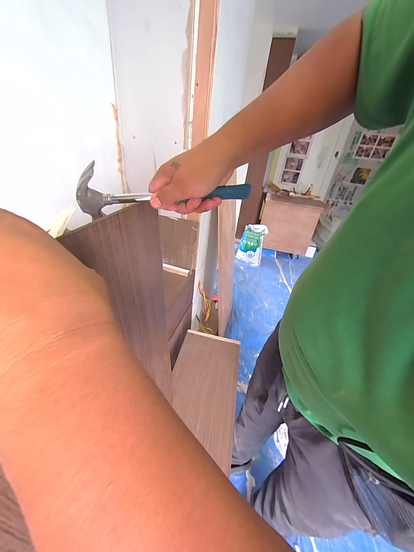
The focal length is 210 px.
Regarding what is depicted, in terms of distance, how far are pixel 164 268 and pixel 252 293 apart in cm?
126.4

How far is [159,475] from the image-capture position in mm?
76

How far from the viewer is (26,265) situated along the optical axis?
0.336ft

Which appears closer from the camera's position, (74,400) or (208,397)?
(74,400)

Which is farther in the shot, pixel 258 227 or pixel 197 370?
pixel 258 227

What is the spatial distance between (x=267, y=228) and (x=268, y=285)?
2.304ft

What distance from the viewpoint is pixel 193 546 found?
0.071m

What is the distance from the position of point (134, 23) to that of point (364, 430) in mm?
1083

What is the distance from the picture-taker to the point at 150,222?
35.3cm

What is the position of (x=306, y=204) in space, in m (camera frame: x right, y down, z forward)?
(1.236, -0.884, 2.551)

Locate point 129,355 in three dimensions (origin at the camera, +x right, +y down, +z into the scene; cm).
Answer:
(-3.9, 3.9, 10.2)

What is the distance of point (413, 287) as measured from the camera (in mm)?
149

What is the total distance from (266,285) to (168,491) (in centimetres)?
227.8

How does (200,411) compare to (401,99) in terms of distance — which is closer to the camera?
(401,99)

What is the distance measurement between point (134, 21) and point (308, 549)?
6.156 feet

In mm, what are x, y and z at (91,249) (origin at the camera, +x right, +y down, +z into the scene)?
(-121, -28, 215)

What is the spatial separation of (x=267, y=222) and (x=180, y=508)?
265.5 cm

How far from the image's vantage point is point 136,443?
0.257ft

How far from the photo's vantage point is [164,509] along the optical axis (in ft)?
0.234

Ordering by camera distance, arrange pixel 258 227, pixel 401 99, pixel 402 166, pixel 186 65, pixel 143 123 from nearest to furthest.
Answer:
pixel 402 166
pixel 401 99
pixel 186 65
pixel 143 123
pixel 258 227

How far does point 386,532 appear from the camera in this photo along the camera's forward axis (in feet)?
0.991

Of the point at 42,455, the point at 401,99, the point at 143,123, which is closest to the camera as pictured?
the point at 42,455

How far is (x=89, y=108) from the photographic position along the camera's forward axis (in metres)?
0.904
